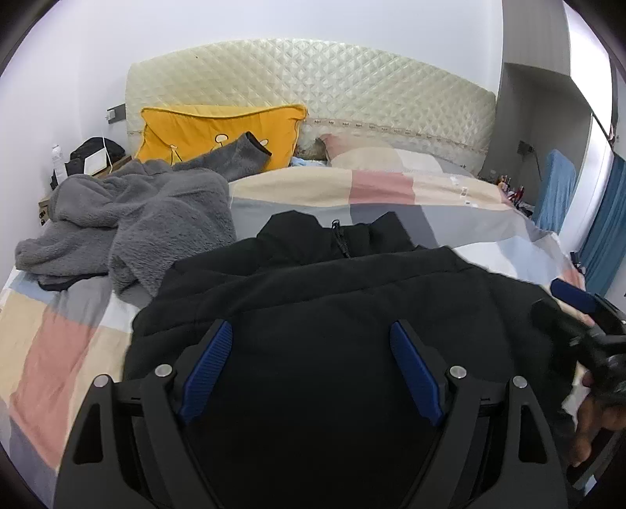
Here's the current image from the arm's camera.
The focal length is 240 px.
Is the gap between the camera and the surface at 339,371 smaller than 5.6 cm? Write 1 for yes and 0 for no.
Answer: 0
The surface at 189,212: more than 19 cm from the lens or not? Write 1 for yes and 0 for no.
Answer: 1
At what distance from the camera does the surface at 137,176 appear? (Unit: centimetres) A rough figure will do.
Answer: 44 cm
Quick one: depth of the surface at 406,315? (Unit: centimetres) A rough figure will do.
Answer: 14 cm
How far away from the viewer does the surface at 412,69 sit? (Unit: centimetres) A rough figure will do.
Answer: 69 cm
If I'm looking through this camera, how far away is the surface at 209,260? (Unit: centimetres) A rough figure will do.
Answer: 25 cm
